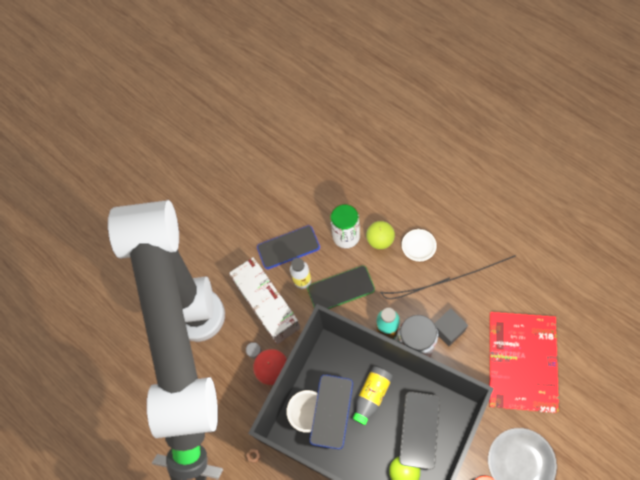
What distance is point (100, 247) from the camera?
173.8 centimetres

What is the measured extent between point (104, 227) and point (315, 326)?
634mm

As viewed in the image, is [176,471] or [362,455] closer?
[176,471]

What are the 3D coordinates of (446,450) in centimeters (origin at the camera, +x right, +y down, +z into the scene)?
(27.5, 45.7, 149.4)

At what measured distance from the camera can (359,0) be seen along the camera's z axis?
6.486 ft

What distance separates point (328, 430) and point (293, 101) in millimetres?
886

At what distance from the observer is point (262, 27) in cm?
196.5

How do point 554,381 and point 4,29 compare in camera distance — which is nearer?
point 554,381

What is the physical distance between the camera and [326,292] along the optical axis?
64.70 inches

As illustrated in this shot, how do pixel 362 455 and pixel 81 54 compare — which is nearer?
pixel 362 455

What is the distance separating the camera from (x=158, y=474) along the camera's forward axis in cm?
152.0

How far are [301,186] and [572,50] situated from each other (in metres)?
0.828

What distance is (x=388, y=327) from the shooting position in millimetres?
1495

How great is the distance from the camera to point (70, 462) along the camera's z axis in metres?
1.543

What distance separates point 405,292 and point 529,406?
37.4 cm

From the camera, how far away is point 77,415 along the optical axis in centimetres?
158.2

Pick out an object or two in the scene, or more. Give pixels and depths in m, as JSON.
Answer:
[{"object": "jar", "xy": [418, 334], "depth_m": 1.452}, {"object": "phone", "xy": [288, 247], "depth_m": 1.694}]

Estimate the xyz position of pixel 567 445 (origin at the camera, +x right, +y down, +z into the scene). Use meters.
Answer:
(0.534, 0.443, 1.484)
